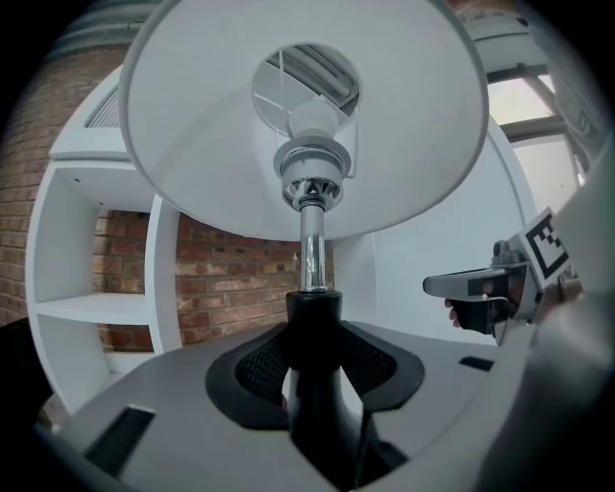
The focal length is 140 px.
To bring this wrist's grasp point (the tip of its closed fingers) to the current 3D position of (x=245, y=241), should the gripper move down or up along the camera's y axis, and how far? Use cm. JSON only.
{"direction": "up", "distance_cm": 7.4}

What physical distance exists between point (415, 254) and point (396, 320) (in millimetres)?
289

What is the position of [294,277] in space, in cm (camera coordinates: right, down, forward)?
(-6.9, 14.3, 67.3)

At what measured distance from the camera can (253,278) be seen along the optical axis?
1.794ft

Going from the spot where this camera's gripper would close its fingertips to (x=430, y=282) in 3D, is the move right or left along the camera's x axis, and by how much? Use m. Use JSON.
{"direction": "right", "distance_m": 0.155}

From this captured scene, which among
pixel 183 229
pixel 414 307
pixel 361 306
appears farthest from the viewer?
pixel 361 306

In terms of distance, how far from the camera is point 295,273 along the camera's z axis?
2.231 feet

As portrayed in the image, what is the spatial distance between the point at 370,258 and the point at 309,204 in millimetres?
592

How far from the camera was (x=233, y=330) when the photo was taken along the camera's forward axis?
0.461 meters

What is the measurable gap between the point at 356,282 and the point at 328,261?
0.212 m

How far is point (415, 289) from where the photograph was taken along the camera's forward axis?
1.619 ft

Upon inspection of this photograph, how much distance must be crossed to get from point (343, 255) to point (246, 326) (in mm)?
547

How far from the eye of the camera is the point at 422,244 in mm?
506

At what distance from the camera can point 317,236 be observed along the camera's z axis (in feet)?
0.321

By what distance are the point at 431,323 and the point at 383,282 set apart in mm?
271

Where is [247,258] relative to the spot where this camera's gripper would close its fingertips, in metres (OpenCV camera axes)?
(-0.251, -0.010, 0.434)

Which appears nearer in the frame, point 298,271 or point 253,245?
point 253,245

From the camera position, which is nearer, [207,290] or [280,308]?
[207,290]

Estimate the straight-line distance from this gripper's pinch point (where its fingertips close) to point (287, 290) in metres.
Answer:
0.561

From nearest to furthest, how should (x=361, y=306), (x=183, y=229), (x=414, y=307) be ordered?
(x=183, y=229) < (x=414, y=307) < (x=361, y=306)

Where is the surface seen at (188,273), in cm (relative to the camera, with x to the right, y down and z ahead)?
(-40.2, 8.9, 40.0)

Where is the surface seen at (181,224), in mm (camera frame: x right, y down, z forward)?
(-435, -77, 397)

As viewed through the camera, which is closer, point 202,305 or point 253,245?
point 202,305

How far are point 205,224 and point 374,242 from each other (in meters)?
0.685

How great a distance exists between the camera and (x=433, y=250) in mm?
491

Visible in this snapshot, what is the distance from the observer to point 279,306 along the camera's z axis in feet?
1.971

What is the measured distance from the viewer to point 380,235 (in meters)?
0.609
